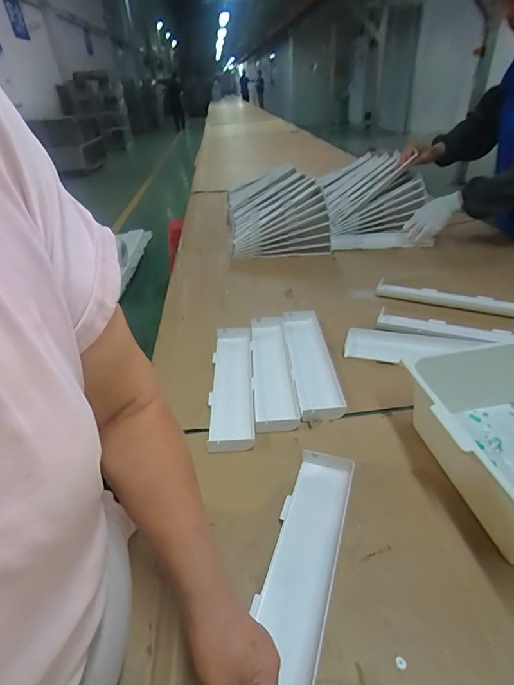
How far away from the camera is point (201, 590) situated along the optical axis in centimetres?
32.9

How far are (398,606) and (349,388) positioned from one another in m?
0.350

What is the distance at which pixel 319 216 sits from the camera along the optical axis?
1.212m

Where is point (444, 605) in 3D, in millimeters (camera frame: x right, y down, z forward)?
(200, 280, 405)

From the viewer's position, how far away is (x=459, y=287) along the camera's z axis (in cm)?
110.7

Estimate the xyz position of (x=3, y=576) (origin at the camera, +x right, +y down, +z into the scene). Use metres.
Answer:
(-0.115, 0.106, 0.174)

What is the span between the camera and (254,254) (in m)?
1.263

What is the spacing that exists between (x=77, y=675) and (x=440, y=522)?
1.376ft

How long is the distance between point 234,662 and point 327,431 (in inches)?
13.88

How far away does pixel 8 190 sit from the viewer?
0.621ft

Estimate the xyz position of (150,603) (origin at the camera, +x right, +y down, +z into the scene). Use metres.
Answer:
(-0.118, 0.290, 0.424)

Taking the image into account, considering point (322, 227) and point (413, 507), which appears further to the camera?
point (322, 227)

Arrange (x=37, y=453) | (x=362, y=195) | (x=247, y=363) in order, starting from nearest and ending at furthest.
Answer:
(x=37, y=453), (x=247, y=363), (x=362, y=195)

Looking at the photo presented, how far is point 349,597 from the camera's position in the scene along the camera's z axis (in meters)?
0.420

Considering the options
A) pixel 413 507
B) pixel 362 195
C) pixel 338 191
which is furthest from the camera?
pixel 338 191

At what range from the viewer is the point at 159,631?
0.400 metres

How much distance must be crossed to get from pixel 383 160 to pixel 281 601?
4.861 ft

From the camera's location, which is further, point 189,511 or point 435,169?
point 435,169

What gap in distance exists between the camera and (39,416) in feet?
0.632

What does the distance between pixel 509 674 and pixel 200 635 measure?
29.0 centimetres

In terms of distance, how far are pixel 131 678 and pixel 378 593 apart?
0.872 feet

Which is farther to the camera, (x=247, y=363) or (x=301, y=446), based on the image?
(x=247, y=363)

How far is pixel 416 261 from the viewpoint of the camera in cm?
116.1
